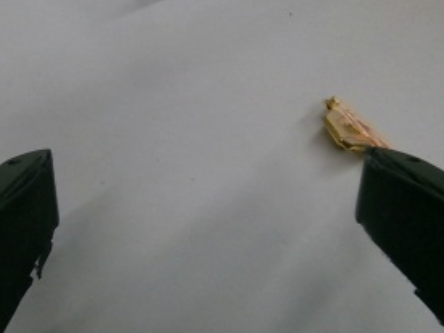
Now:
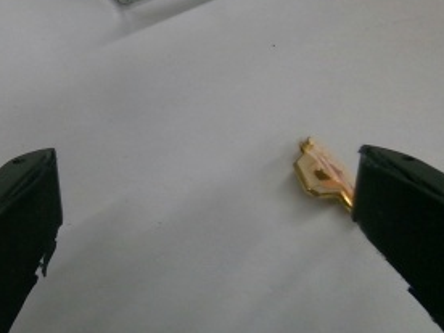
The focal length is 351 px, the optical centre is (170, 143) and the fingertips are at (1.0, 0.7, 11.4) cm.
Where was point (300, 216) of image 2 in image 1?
[331, 168]
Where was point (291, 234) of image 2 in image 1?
[325, 185]
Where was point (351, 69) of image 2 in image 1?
[368, 35]
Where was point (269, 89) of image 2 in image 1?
[290, 53]
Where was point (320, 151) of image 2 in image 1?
[346, 109]
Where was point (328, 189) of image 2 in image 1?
[359, 140]
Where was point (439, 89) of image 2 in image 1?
out of view
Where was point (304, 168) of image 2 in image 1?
[334, 121]
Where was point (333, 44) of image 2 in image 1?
[349, 11]
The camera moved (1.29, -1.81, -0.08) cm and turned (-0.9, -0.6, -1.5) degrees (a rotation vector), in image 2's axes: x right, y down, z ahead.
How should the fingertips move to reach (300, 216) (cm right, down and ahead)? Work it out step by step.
In image 1: (331, 168)
Lens distortion: small
With the camera's turn undone = (331, 168) rotated by (0.9, 0.6, 1.5) degrees = (335, 167)
Shift in y = 167 - 216 = -49 px
Pixels from centre = 167 - 143 = 24 px
Depth = (focal length * move down - pixels from centre * move ahead) / shift = (351 * (-1.81) - 24 * (-0.08)) / (-49) = (-635.31 - (-1.92)) / (-49) = -633.39 / (-49) = 12.9 cm
Right of the camera = (x - centre x) * depth / focal length = (300 - 170) * 12.9 / 351 = 4.8 cm
Down from the camera = (y - centre y) * depth / focal length = (216 - 143) * 12.9 / 351 = 2.7 cm
Offset = (right, down, depth) - fingertips = (4.8, 2.7, 12.9) - (1.0, 0.7, 11.4) = (3.8, 2.0, 1.5) cm
Between the fingers? no
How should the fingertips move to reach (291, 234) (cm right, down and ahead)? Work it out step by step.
In image 1: (325, 185)
Lens distortion: small
With the camera's turn undone = (325, 185) rotated by (0.9, 0.6, 1.5) degrees = (328, 184)
Shift in y = 184 - 234 = -50 px
Pixels from centre = 184 - 143 = 41 px
Depth = (focal length * move down - pixels from centre * move ahead) / shift = (351 * (-1.81) - 41 * (-0.08)) / (-50) = (-635.31 - (-3.28)) / (-50) = -632.03 / (-50) = 12.6 cm
Right of the camera = (x - centre x) * depth / focal length = (291 - 170) * 12.6 / 351 = 4.3 cm
Down from the camera = (y - centre y) * depth / focal length = (234 - 143) * 12.6 / 351 = 3.3 cm
Offset = (right, down, depth) - fingertips = (4.3, 3.3, 12.6) - (1.0, 0.7, 11.4) = (3.3, 2.6, 1.2) cm
Between the fingers? no
